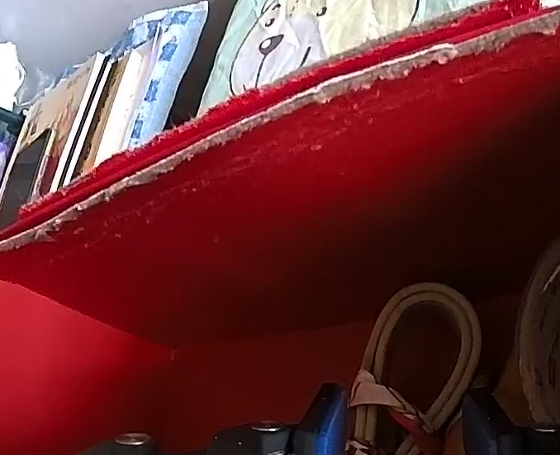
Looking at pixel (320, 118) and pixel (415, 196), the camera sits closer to pixel (320, 118).
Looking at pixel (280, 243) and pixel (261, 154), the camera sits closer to pixel (261, 154).
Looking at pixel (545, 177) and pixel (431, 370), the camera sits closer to pixel (545, 177).
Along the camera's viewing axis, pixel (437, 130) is 0.140 metres out.
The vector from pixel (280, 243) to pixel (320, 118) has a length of 0.067 metres.
